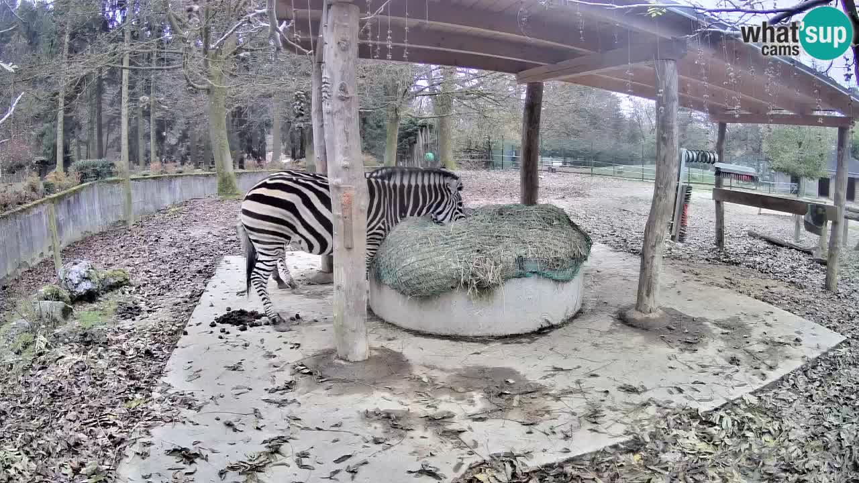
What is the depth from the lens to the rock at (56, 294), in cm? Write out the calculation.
Edges: (37, 294), (70, 299)
Real size across the view ≈ 37.3 cm
Size in the image = sqrt((70 - 37)^2 + (299 - 294)^2) = 33 px
Focal length ≈ 550 px
Depth = focal length * real size / size in the image = 550 * 37.3 / 33 = 621.7 cm
